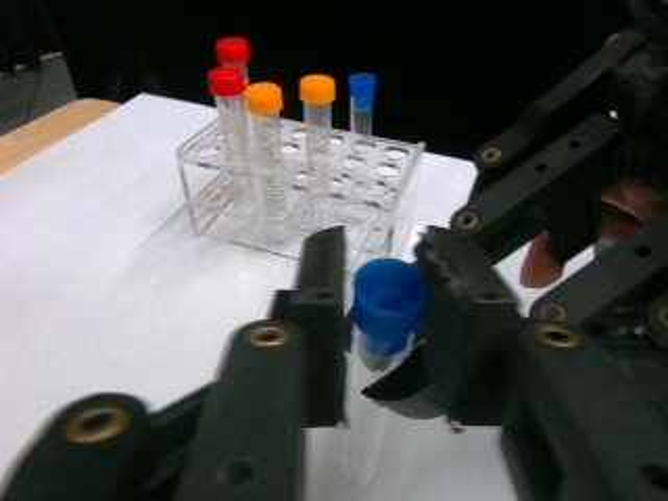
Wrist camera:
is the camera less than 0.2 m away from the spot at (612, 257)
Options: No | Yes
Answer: Yes
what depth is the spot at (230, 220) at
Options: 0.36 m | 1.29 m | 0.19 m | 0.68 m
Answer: 0.36 m
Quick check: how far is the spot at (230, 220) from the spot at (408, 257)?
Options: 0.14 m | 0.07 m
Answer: 0.14 m
